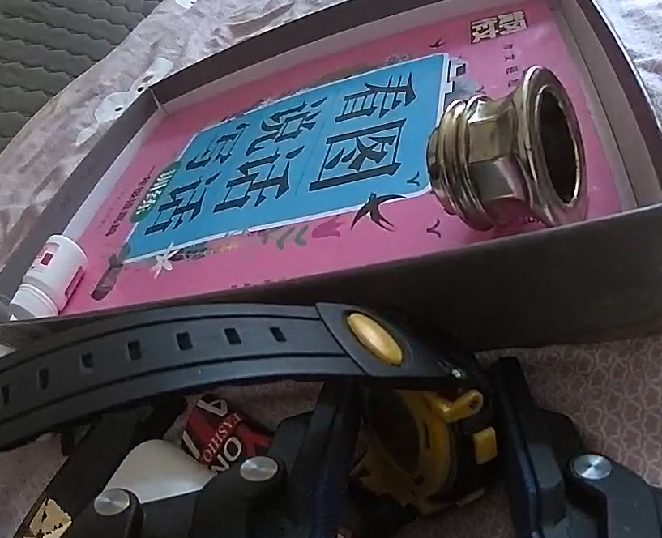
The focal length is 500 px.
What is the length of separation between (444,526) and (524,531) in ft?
0.12

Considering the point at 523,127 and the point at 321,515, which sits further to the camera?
the point at 523,127

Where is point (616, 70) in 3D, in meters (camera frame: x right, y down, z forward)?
(0.087, -0.063, 0.128)

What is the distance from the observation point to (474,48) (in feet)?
0.73

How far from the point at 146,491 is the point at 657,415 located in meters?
0.13

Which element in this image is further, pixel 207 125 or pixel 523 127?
pixel 207 125

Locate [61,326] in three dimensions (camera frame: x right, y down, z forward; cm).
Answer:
(-10.1, 2.2, 16.4)

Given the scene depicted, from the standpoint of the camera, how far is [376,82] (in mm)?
239

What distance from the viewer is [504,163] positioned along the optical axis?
0.333 ft

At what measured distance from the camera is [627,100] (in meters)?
0.12

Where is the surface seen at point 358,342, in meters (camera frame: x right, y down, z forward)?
(0.005, 0.014, 0.093)

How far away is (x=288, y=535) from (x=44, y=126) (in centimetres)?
66.2

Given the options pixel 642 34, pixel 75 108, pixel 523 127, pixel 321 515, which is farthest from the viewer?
pixel 75 108

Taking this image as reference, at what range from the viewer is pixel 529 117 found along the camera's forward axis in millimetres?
99

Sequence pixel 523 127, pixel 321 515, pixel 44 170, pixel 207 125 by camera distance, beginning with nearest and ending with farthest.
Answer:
pixel 321 515
pixel 523 127
pixel 207 125
pixel 44 170

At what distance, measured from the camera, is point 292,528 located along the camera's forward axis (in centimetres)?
7.1

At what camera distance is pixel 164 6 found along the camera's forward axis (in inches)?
27.03

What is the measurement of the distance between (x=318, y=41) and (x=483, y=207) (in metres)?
0.23

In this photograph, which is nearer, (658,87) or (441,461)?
(441,461)

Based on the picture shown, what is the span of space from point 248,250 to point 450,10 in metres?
0.19

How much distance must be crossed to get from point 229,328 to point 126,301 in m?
0.14

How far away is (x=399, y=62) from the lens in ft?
0.80

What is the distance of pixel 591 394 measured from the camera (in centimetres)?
9.8
